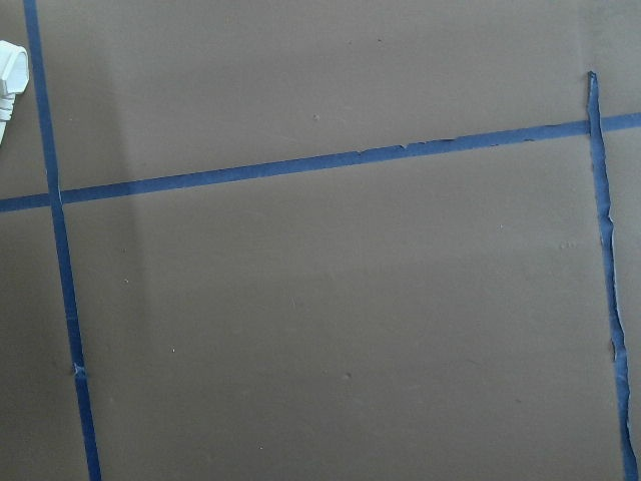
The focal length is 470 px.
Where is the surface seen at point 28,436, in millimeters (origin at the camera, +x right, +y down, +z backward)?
(-232, 153, -367)

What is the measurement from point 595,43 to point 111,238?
15.04 inches

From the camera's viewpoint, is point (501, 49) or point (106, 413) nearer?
point (501, 49)

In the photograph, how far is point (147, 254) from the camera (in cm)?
35.6

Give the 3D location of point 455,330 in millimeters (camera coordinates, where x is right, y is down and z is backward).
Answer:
(98, 64, -342)

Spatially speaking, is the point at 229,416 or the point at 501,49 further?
the point at 229,416

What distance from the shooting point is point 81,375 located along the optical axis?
1.190ft

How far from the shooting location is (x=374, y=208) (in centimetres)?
34.3

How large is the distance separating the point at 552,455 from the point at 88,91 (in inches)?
17.32

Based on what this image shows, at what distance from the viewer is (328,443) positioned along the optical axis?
0.351 meters

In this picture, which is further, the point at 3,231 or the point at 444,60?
the point at 3,231

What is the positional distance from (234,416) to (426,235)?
19.8cm

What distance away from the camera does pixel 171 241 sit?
0.354m

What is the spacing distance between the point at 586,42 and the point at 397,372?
272mm

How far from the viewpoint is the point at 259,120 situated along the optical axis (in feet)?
1.138

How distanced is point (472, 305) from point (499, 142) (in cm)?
11.9

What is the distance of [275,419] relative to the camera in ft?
1.158

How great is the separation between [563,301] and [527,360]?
50 millimetres

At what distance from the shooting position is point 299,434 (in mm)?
352

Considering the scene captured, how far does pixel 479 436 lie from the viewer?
343 millimetres

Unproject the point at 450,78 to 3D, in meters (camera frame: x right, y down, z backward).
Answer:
(0.093, -0.119, -0.336)
